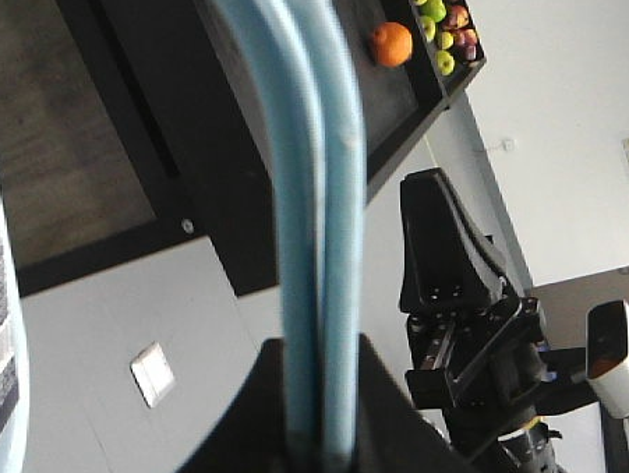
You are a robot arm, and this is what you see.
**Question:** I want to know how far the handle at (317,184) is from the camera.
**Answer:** 82 mm

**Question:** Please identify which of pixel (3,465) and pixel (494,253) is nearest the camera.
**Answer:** pixel (3,465)

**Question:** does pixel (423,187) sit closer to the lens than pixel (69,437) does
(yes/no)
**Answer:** yes

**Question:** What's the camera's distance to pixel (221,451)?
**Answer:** 81 mm

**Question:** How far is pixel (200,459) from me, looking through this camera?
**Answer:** 80 mm

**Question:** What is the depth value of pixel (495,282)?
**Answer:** 381 mm

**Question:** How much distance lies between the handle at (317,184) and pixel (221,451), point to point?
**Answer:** 33 mm

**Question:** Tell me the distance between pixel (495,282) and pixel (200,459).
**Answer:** 321 mm

